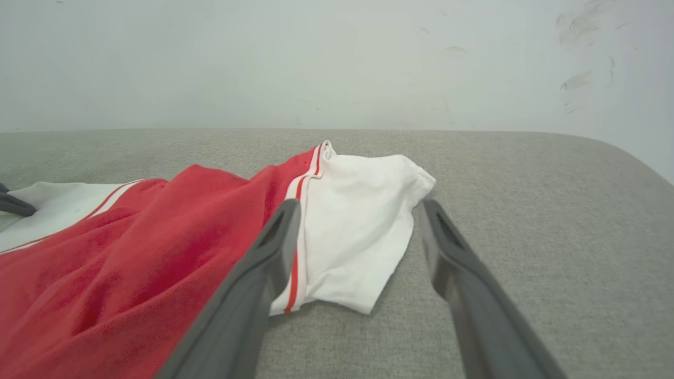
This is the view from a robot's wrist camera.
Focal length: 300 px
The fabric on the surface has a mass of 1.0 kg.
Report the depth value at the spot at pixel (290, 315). The depth is 17.0 centimetres.
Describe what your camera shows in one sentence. A red and white piece of fabric lies on a grey surface against a pale wall, with two gripper fingers in the foreground and part of a dark object at the left edge.
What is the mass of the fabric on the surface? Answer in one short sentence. The fabric has a mass of 1.0 kg.
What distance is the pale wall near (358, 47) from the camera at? Its depth is about 47.4 centimetres.
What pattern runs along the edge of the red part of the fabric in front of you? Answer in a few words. Red and white stripes
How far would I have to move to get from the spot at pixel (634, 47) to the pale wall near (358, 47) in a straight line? approx 43.2 centimetres
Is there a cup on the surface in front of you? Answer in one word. No
